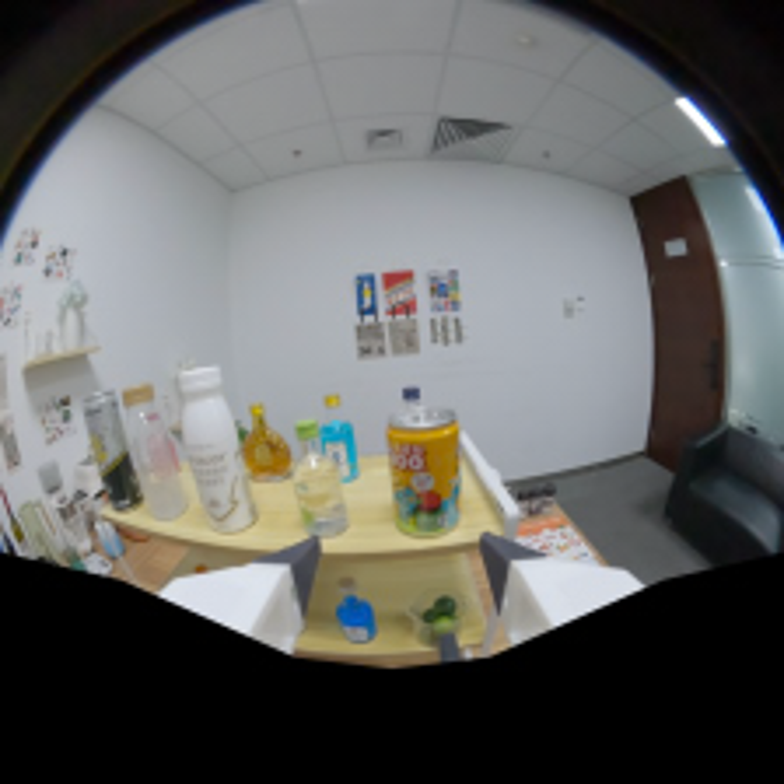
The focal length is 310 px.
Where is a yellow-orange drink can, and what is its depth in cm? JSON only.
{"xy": [421, 442], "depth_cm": 20.5}
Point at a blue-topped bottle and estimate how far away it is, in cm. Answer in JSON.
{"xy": [337, 442], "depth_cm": 32.1}
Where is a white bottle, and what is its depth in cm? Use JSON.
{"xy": [211, 442], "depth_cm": 21.7}
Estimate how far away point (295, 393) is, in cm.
204.4
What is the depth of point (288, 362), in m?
2.006
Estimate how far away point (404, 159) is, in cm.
173.5
